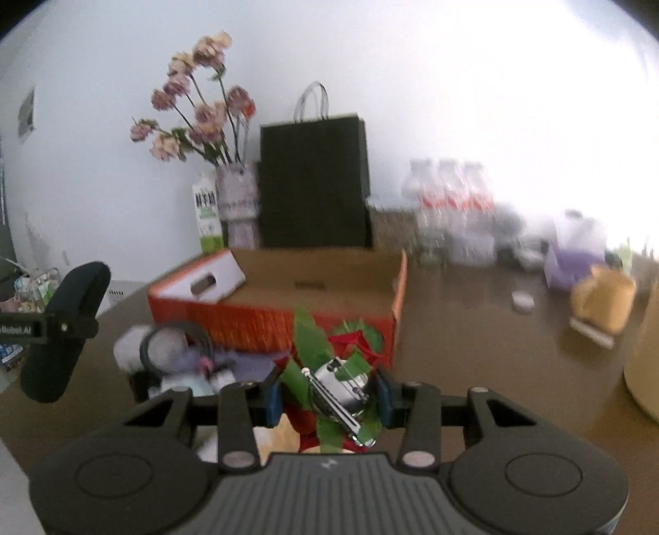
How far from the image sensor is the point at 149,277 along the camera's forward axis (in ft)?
3.580

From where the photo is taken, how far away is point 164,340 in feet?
1.094

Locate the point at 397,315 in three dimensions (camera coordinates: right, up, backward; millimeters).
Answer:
(66, -18, -301)

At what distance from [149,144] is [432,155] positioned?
3.035 feet

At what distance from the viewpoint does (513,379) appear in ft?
0.956

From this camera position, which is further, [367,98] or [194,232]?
[194,232]

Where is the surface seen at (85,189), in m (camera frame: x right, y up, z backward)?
(-1.117, 0.493, -1.001)

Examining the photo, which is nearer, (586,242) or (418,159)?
(586,242)

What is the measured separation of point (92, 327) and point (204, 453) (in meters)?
0.132

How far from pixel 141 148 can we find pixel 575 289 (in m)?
1.283

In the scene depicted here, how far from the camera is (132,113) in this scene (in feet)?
2.629

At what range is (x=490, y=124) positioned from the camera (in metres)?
0.591

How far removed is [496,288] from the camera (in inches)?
19.95

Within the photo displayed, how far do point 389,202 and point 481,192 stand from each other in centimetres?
23.3

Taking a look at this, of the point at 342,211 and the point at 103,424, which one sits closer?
the point at 103,424

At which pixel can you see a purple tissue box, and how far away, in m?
(572, 263), 0.454 m

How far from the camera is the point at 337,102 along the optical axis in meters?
0.668

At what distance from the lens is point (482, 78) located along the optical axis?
54.3 cm
